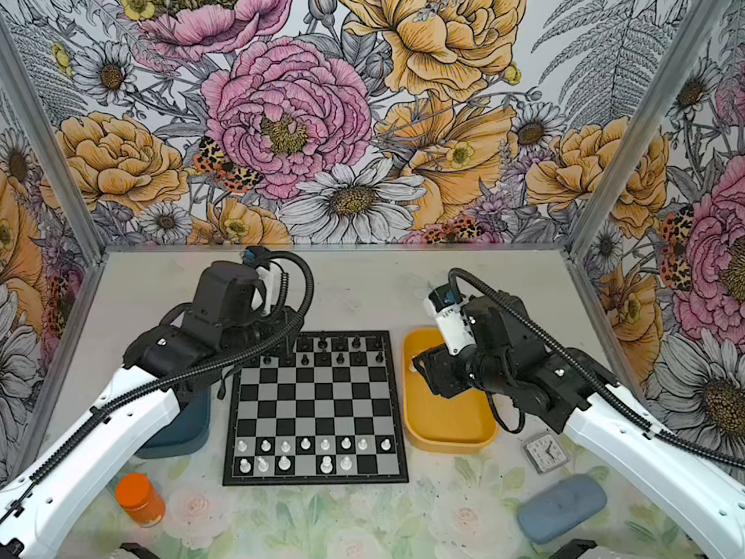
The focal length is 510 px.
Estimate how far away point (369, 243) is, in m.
1.280
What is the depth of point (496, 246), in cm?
128.9
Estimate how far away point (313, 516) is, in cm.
83.8
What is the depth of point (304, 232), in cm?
125.1
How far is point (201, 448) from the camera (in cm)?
90.8
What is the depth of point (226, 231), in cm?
124.3
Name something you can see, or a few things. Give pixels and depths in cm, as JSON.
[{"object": "orange pill bottle", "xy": [142, 503], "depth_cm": 76.2}]
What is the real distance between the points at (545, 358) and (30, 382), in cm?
94.2
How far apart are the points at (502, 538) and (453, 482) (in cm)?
11.0
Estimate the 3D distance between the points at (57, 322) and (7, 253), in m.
0.228
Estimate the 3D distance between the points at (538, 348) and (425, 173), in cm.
61.3
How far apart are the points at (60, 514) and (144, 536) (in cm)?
44.7
